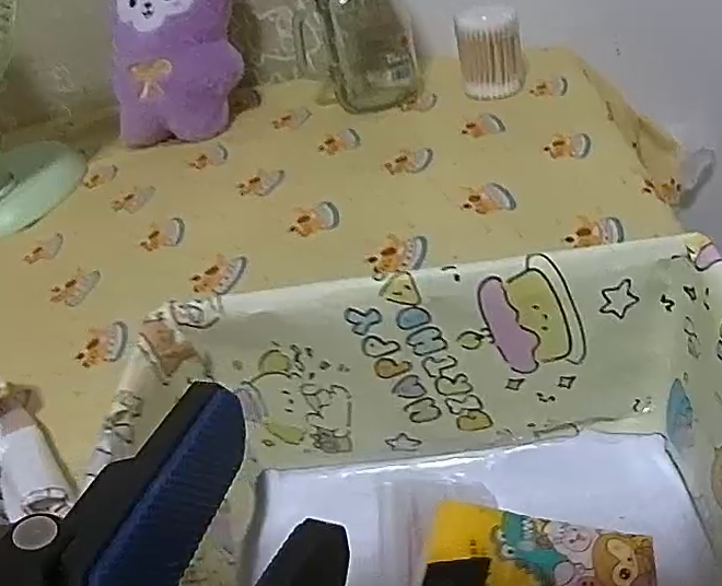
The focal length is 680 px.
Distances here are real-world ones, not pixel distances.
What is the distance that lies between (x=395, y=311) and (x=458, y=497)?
81 millimetres

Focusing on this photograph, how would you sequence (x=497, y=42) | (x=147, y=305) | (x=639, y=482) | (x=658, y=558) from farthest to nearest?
(x=497, y=42) > (x=147, y=305) > (x=639, y=482) > (x=658, y=558)

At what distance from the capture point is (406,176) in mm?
487

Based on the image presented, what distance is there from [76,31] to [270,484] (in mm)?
615

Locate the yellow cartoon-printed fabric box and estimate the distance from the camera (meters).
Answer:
(472,358), 0.236 meters

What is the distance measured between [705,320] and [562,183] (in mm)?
253

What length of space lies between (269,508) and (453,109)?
15.96 inches

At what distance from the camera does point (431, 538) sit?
19.2 centimetres

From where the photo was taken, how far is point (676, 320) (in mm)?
222

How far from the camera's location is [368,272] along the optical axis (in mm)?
404

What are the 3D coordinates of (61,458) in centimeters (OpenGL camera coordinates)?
(-16.3, -9.1, -33.1)

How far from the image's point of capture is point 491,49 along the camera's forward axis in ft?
1.795

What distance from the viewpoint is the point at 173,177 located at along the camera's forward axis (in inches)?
22.35

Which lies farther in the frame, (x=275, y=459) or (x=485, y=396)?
(x=275, y=459)

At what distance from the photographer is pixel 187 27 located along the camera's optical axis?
0.577 m

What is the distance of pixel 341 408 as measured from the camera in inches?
9.92

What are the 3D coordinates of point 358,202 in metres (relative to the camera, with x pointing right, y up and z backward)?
(-0.002, 0.062, -0.470)

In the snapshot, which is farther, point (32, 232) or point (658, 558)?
point (32, 232)
